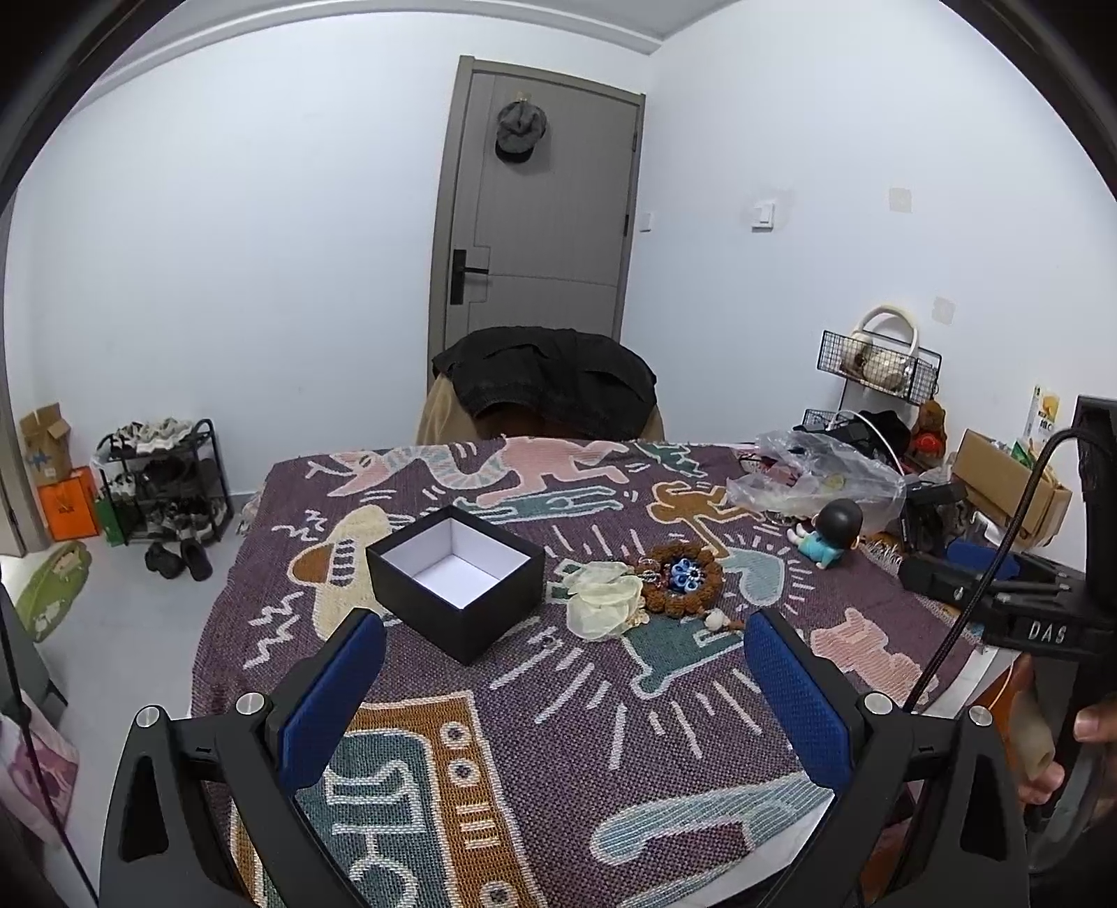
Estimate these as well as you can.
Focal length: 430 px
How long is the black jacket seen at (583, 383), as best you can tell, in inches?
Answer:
19.6in.
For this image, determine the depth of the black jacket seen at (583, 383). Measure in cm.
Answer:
90.6cm.
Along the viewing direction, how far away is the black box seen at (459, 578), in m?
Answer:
0.404m.
